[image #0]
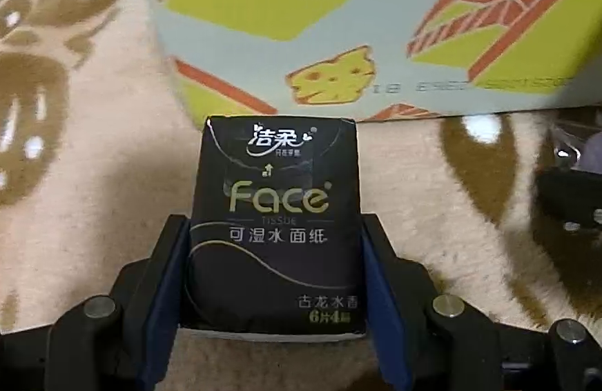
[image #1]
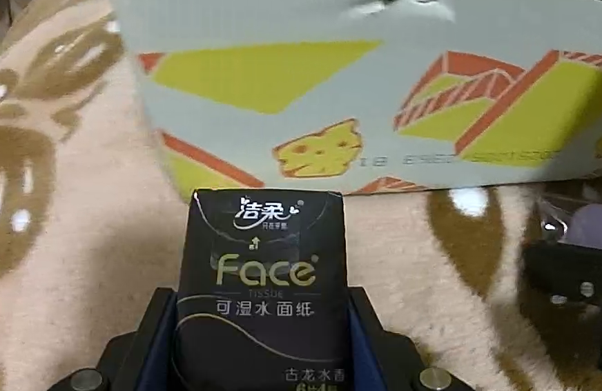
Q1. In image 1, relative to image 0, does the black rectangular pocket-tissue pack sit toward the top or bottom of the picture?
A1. Bottom

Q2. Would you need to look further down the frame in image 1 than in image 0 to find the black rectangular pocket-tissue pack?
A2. Yes

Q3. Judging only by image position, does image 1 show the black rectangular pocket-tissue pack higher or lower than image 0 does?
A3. Lower

